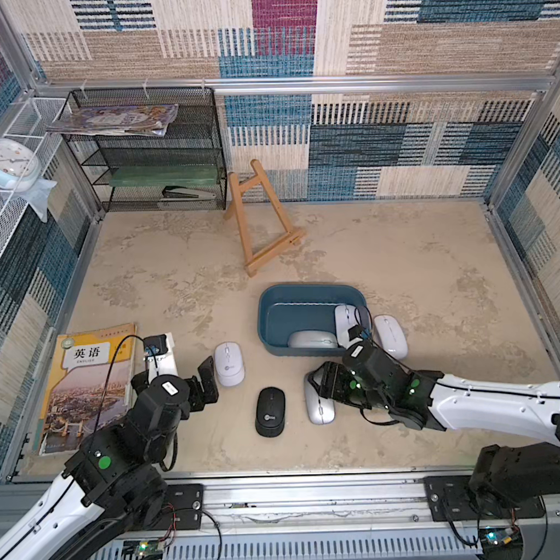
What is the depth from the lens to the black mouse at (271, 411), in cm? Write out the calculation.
Edges: (271, 385), (271, 437)
Physical size ≈ 10.1 cm
Size in the image = 437 − 385 = 52 px
Focal length ≈ 420 px
Distance = focal length × physical size ÷ size in the image = 420 × 10.1 ÷ 52 = 81.6 cm
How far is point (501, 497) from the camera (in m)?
0.638
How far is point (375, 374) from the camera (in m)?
0.655
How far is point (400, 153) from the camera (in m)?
1.146
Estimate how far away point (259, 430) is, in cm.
82.0
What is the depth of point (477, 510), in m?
0.727
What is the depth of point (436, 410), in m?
0.591
